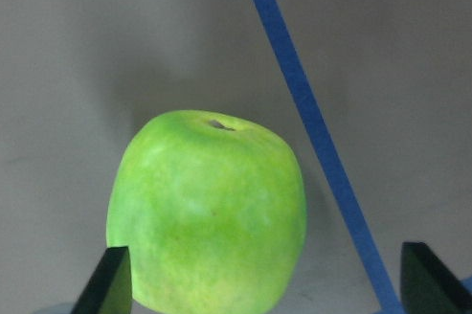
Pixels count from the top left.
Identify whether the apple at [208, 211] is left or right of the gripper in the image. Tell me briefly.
Compared with the jaws, the apple at [208, 211] is off to the left.
